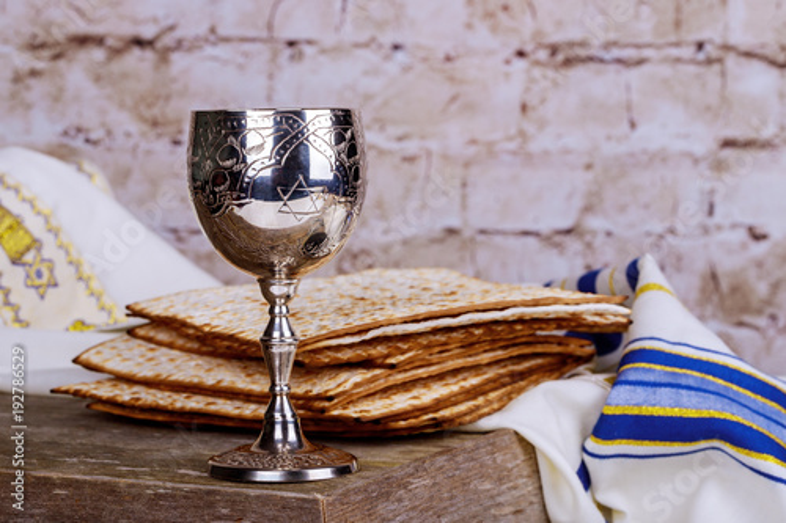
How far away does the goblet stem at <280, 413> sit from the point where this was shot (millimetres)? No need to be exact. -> 648 mm
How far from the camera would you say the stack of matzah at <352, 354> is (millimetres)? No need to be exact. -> 695 mm
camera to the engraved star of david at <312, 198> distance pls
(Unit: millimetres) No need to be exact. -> 625 mm
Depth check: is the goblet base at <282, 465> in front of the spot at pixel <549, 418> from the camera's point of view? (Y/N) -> Y
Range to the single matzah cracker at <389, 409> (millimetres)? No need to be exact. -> 683 mm
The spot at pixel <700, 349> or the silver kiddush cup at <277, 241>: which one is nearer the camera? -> The silver kiddush cup at <277, 241>
